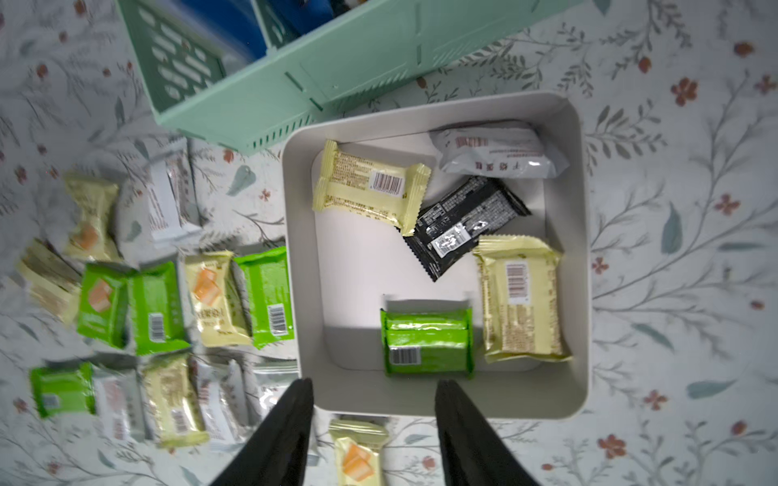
- Would you say the green packet at pixel (428, 341) is narrower than 0.77 inches? Return a boolean.
- false
- Against the green packet at pixel (428, 341), is the black packet at pixel (482, 205) down or up in the picture?
- up
- To be placed on the green packet at pixel (428, 341), does the yellow packet at pixel (377, 189) have to go down or up in the frame?
- down
